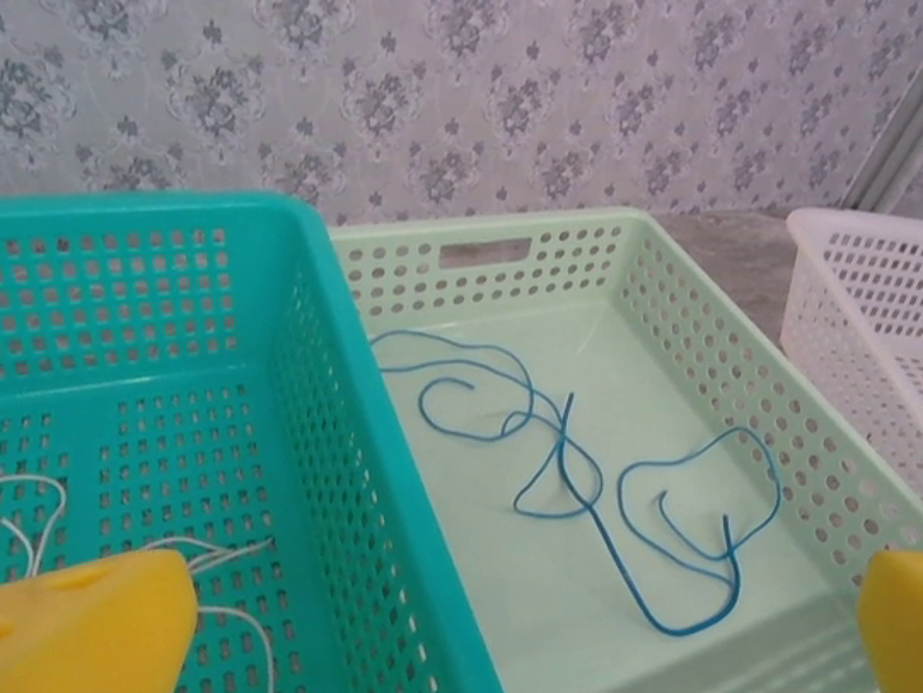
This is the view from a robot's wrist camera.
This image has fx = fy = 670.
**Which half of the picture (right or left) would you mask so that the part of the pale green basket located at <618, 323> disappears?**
right

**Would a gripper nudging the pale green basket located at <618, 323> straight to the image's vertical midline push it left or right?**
left

